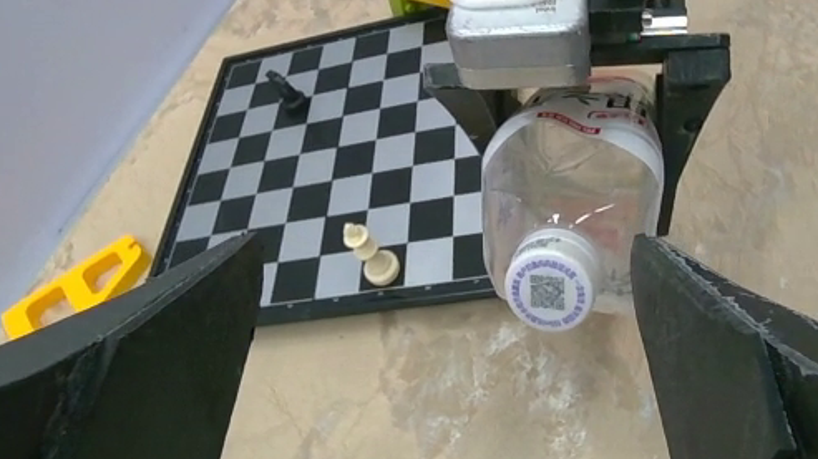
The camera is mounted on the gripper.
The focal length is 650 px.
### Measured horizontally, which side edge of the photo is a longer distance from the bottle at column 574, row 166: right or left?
left

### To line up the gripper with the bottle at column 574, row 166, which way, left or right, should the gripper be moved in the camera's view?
right

